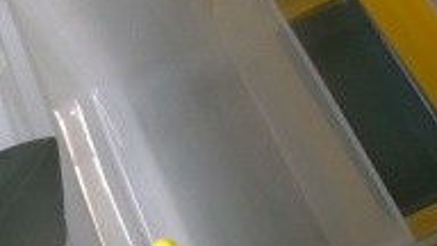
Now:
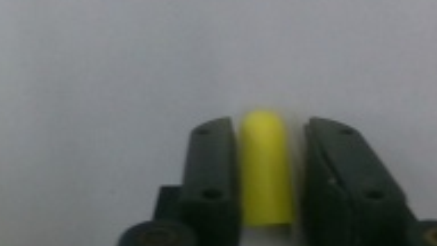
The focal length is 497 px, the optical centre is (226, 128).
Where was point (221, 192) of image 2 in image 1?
on the gripper
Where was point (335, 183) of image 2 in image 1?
on the gripper
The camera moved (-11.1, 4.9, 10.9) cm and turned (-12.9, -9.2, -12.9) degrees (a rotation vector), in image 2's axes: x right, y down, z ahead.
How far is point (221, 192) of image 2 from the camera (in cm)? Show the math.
Match in image 1: it moves with the camera, so can't triangulate
Depth ≈ 7.5 cm
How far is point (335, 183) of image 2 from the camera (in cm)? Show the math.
Match in image 1: it moves with the camera, so can't triangulate
Depth ≈ 7.7 cm
